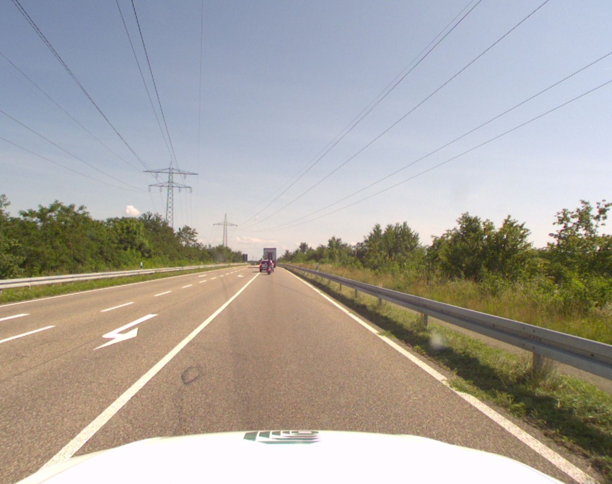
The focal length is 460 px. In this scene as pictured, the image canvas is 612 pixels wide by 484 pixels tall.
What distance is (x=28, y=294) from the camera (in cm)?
1668

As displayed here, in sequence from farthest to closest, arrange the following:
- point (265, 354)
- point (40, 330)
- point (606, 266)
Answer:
point (606, 266), point (40, 330), point (265, 354)

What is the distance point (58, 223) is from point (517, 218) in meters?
30.8

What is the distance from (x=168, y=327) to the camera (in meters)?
10.1

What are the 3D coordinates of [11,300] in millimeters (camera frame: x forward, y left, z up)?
(15612, 10543, -2047)

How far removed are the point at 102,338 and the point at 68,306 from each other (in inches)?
289

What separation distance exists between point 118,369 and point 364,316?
7484mm

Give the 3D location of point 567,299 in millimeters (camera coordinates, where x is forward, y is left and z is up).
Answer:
(12620, -6836, -1530)

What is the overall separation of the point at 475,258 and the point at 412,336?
50.5 ft

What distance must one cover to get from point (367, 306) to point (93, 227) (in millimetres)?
41350

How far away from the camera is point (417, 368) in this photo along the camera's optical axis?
649 cm

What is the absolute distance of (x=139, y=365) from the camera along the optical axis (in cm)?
639

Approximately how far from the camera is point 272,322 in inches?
433

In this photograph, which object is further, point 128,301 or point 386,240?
point 386,240

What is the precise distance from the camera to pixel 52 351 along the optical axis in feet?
24.1

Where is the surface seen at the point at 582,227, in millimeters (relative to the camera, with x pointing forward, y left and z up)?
(18726, -10666, 520)

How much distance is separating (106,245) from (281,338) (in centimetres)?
4052

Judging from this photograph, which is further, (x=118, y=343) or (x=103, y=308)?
(x=103, y=308)

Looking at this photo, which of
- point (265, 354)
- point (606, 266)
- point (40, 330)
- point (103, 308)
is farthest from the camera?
point (606, 266)

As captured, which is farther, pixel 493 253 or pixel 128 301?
pixel 493 253

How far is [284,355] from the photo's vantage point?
280 inches

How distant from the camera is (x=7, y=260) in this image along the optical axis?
27.3 m

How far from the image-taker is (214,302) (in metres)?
16.6
